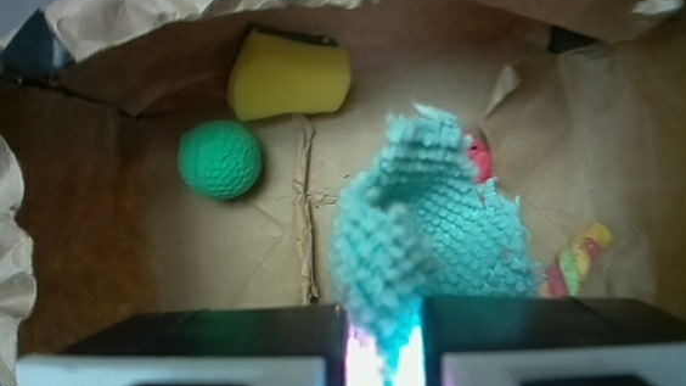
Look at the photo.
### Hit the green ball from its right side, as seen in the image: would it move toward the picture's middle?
no

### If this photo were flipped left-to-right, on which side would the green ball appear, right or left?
right

